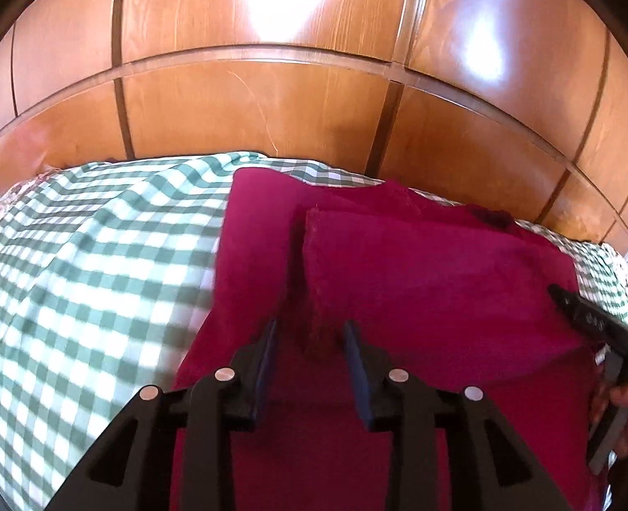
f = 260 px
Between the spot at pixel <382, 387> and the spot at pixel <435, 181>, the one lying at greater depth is the spot at pixel <435, 181>.
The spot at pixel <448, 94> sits 253 mm from the camera.
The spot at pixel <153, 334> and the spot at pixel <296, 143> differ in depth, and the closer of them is the spot at pixel <153, 334>.
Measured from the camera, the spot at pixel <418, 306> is 139 mm away.
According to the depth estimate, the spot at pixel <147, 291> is 146 mm from the camera.
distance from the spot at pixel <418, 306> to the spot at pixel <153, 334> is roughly 162 mm
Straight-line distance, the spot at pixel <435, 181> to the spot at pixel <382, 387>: 358 mm.
